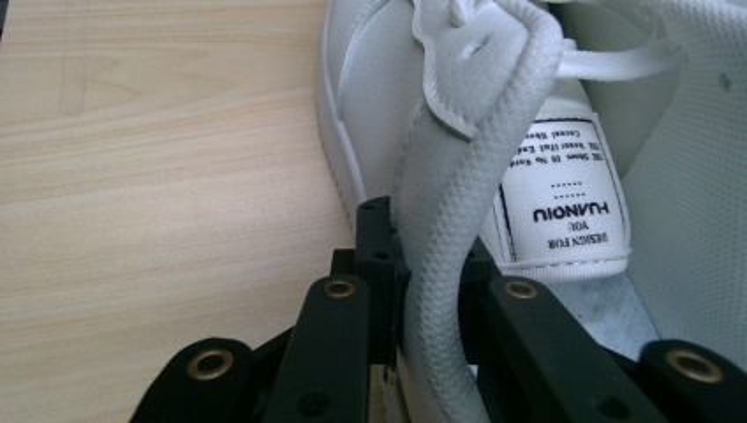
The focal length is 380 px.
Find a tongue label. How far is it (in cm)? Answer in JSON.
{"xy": [561, 214], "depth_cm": 11.1}
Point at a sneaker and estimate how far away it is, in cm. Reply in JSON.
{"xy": [462, 122], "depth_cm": 8.0}
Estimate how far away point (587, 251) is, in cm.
10.8
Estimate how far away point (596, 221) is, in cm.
11.0
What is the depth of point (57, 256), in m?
0.14
